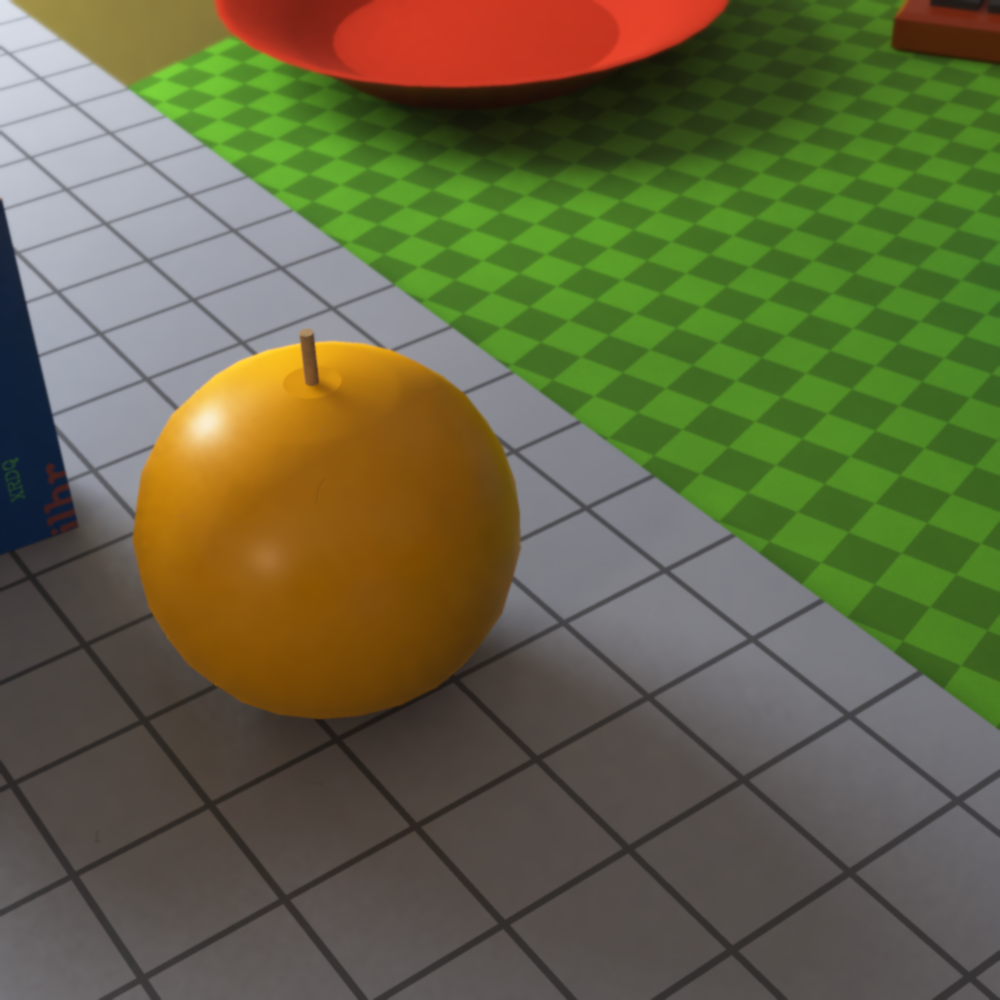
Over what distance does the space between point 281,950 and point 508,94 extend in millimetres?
318

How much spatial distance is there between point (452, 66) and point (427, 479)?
306 millimetres

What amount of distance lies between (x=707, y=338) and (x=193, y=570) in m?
0.186

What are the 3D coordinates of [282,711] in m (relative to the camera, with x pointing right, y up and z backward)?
(-0.039, -0.038, -0.304)

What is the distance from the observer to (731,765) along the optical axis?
31.0cm

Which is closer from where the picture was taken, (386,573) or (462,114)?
(386,573)

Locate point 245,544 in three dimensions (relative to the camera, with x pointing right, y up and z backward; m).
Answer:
(-0.042, -0.007, -0.282)

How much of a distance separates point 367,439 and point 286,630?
35mm

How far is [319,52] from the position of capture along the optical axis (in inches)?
22.21

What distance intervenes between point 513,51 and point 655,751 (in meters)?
0.323

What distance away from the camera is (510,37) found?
577 millimetres

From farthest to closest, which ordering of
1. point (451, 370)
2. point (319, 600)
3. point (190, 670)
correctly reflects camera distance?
1. point (451, 370)
2. point (190, 670)
3. point (319, 600)

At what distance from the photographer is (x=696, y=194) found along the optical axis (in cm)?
49.2

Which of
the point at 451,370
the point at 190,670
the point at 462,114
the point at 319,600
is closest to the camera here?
the point at 319,600

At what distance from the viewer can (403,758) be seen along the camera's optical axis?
12.35 inches

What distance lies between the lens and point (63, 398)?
412 mm

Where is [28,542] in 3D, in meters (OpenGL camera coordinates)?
(-0.102, -0.009, -0.366)

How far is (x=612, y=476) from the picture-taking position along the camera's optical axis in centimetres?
38.0

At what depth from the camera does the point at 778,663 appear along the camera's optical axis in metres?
0.331

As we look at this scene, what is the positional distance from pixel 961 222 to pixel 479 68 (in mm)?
172

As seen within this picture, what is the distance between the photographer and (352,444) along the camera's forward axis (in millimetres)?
285

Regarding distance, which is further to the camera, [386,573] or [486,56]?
[486,56]

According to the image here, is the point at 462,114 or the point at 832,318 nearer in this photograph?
the point at 832,318
